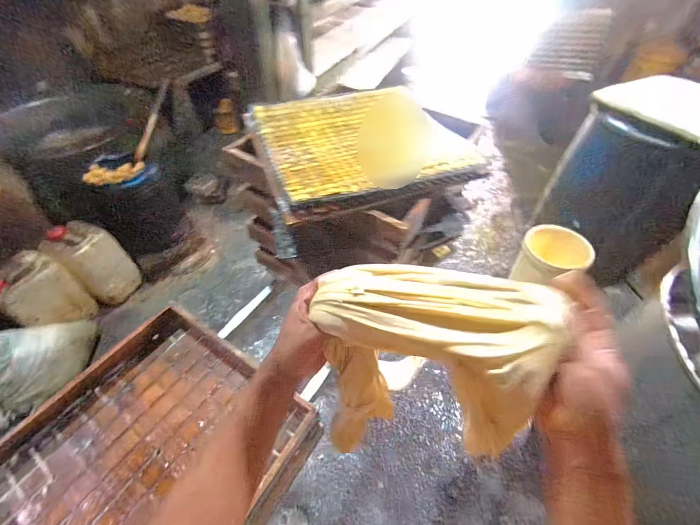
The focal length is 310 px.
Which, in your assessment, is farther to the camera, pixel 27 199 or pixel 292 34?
pixel 27 199

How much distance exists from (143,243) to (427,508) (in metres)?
1.947

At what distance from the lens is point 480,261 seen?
1955 mm

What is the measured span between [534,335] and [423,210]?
491 millimetres

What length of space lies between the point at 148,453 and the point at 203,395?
16.0 cm

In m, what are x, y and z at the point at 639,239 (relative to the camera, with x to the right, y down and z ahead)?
(1.523, -0.119, 1.631)

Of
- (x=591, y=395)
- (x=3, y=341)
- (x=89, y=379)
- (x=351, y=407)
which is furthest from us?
(x=3, y=341)

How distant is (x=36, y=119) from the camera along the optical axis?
1583mm

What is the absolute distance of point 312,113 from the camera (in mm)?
893

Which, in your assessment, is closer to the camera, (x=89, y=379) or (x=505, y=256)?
(x=89, y=379)

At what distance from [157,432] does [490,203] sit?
8.526 feet

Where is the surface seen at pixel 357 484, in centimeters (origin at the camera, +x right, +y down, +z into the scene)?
(3.0, 87.7, 122.7)

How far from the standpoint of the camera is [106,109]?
191.2cm

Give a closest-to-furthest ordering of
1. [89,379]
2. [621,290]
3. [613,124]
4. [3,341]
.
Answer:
[89,379], [3,341], [613,124], [621,290]

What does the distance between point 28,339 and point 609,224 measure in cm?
289.9

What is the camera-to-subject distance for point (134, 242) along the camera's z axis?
1.793 m

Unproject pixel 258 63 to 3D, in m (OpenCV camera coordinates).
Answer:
(-0.454, -0.991, 1.544)

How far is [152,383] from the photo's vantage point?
0.838 meters

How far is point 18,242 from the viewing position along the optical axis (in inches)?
60.05

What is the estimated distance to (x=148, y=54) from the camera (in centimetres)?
215.0

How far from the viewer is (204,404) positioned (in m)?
0.832

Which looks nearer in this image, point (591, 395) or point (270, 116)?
point (591, 395)

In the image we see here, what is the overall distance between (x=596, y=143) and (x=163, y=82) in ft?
8.819
